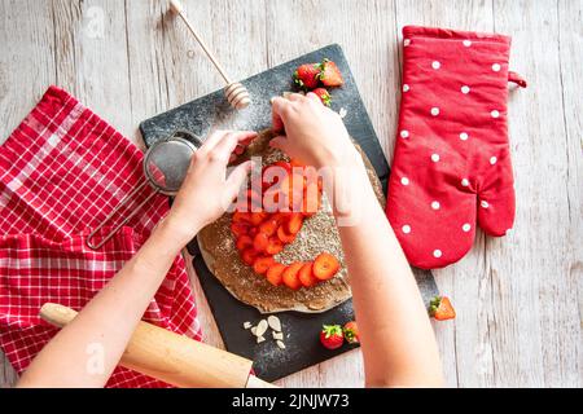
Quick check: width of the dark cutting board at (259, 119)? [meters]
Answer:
Best guess: 0.243 m.
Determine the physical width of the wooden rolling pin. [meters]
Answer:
I'd say 0.053 m.
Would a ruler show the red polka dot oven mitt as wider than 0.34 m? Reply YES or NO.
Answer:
NO
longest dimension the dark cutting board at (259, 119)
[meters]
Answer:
0.389 m.
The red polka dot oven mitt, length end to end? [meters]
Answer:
Probably 0.298 m.
